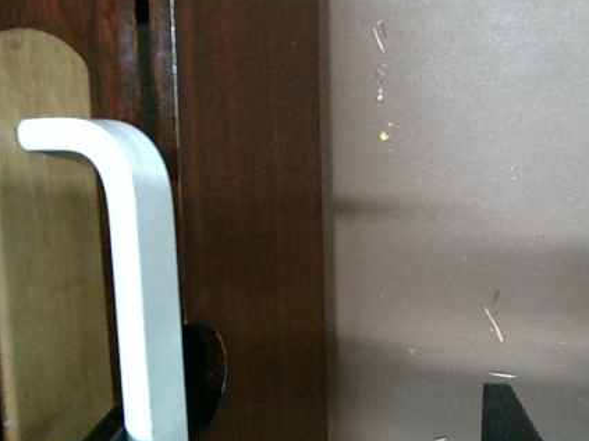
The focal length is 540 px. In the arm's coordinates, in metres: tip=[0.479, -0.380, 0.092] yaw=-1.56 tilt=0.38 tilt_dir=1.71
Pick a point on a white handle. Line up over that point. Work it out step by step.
White handle: pixel (127, 159)
Where the gripper would land: (415, 295)
Gap right in the image: about -0.022 m
Gap up in the image: about 0.076 m
Image right, in the arm's axes = (cos(yaw), sin(yaw)) = (cos(-1.56), sin(-1.56)) = (0.011, -1.000)
Image up, in the arm's axes = (-sin(yaw), cos(yaw)) = (1.000, 0.011)
Move = gap right * image right + gap up * image up = -0.022 * (0.011, -1.000) + 0.076 * (1.000, 0.011) = (0.076, 0.023) m
New position = tip + move = (0.479, -0.380) + (0.076, 0.023) = (0.555, -0.357) m
Distance to move = sqrt(0.076^2 + 0.023^2) = 0.079 m
Lined up to begin with (within 0.02 m)? 0.079 >= 0.02, so no
